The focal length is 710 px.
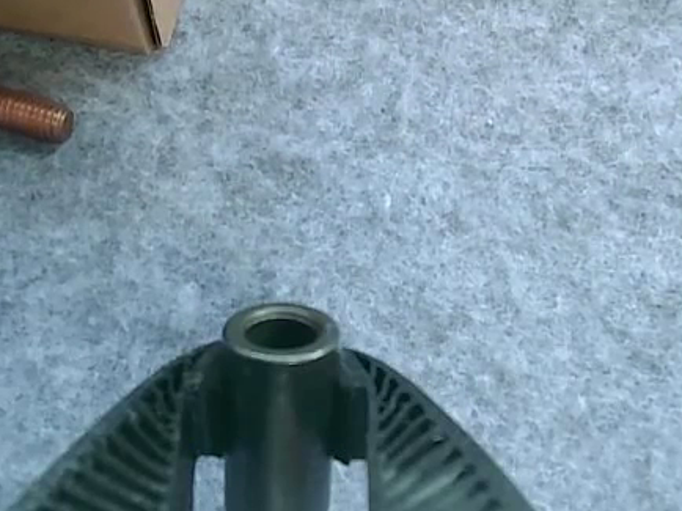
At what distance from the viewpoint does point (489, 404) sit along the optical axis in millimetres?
151

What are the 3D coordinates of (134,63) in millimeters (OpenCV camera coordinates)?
(-49, -45, 167)

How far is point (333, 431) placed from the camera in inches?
4.52

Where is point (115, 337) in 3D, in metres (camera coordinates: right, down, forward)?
(-0.046, 0.017, 0.149)

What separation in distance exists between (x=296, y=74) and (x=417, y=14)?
0.114 feet

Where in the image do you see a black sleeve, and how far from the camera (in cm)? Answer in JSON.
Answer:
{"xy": [277, 412], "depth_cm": 11.0}

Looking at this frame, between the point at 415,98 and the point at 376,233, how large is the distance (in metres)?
0.036

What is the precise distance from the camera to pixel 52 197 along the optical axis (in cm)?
15.6

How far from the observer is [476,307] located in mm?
157

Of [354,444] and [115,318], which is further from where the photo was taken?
[115,318]

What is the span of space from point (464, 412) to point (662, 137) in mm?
83

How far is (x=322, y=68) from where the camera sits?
0.558 feet

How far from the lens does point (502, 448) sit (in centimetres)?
14.9

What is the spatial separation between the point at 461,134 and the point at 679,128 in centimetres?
5.4

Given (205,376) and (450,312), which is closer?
(205,376)

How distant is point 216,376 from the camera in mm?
113

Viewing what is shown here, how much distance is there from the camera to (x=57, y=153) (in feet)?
0.523

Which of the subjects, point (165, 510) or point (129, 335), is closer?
point (165, 510)
